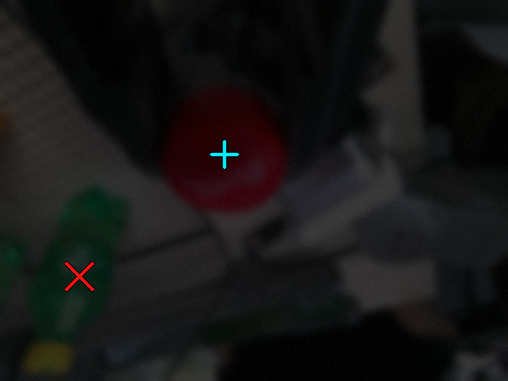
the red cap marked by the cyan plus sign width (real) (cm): 2.8
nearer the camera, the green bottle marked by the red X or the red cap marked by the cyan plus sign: red cap
